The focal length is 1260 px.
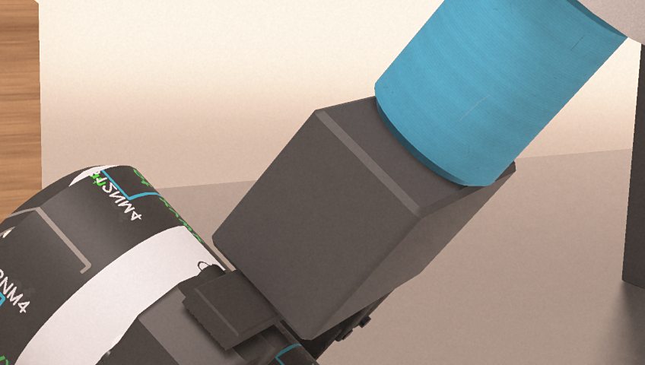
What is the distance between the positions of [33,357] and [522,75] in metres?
0.159

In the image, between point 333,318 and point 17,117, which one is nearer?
point 333,318

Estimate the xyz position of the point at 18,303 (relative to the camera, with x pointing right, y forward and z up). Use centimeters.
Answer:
(-8.6, 35.6, -3.4)

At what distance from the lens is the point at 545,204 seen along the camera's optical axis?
4540 millimetres

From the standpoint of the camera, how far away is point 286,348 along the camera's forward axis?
1.200 ft

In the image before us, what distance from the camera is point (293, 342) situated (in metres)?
0.374

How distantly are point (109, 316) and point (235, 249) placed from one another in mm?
54

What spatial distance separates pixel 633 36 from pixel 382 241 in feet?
0.247

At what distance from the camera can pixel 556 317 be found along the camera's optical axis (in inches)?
128.71

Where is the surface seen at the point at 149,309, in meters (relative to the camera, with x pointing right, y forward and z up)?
(-0.042, 0.306, -0.031)

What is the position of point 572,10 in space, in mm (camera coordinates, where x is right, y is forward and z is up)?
(58, 294, 40)

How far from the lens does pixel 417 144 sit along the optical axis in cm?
31.4

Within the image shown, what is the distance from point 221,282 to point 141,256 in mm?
56

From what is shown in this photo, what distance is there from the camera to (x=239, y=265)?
318 mm

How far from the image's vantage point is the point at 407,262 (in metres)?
0.340

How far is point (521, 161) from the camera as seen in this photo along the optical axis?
5326mm

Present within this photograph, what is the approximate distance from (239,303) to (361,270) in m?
0.032

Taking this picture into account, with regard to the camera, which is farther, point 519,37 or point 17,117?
point 17,117

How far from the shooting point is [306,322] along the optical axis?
1.025 feet

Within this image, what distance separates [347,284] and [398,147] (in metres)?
0.037
